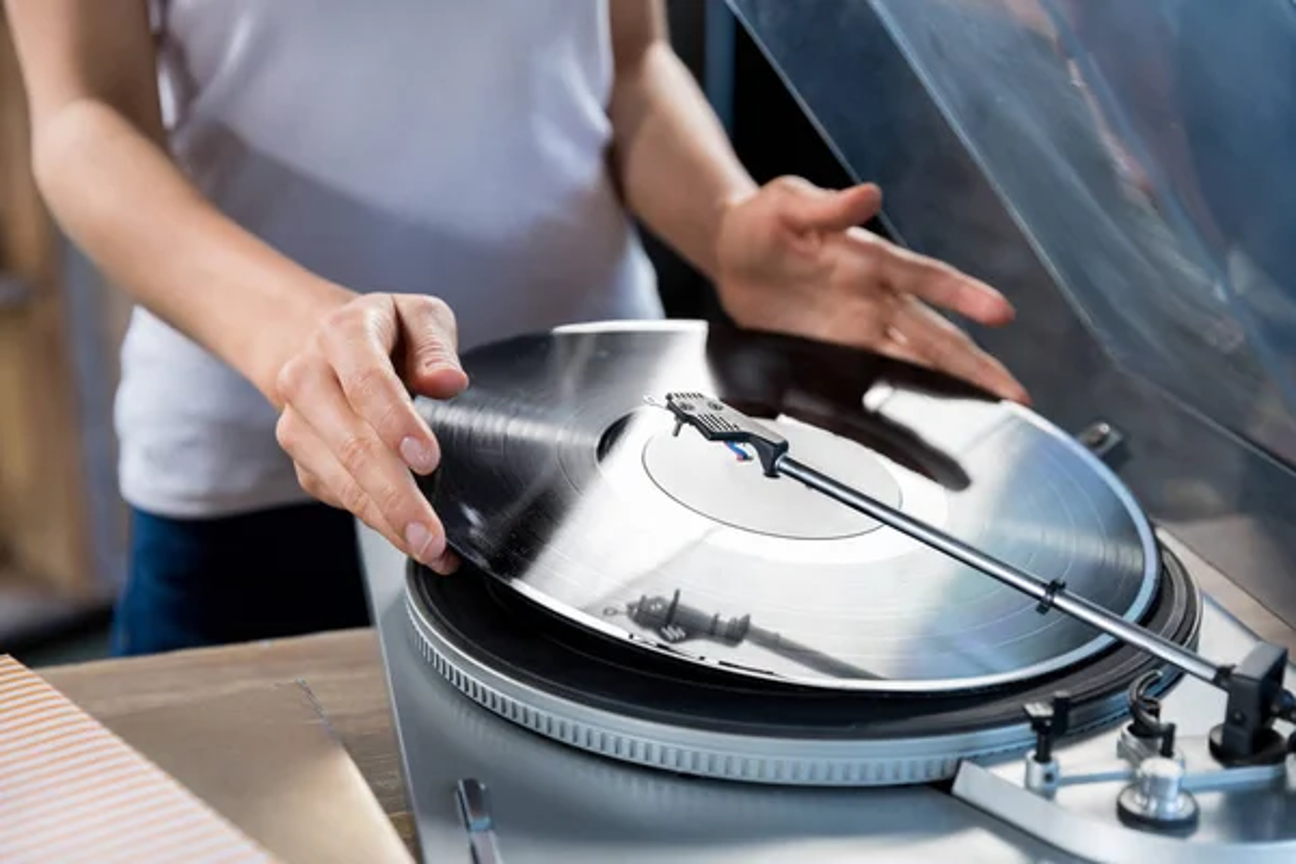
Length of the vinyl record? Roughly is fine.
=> around 0.3 metres
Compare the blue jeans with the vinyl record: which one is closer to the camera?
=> the vinyl record
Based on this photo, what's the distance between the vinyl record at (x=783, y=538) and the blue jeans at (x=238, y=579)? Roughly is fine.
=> around 0.5 metres
